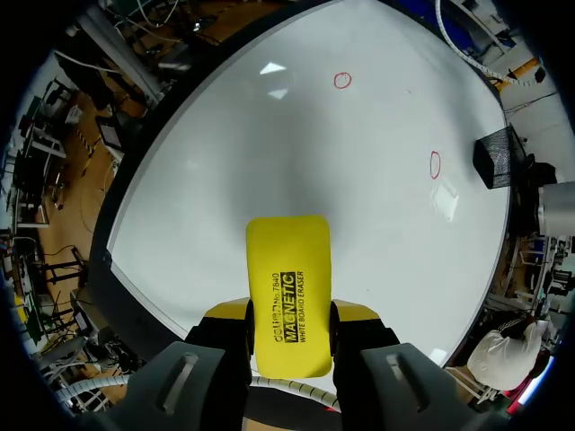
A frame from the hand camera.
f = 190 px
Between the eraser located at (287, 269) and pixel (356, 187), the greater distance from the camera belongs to pixel (356, 187).
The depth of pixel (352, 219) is 19 centimeters.
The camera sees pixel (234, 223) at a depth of 18 centimeters.
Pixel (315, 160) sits 19 centimeters from the camera.
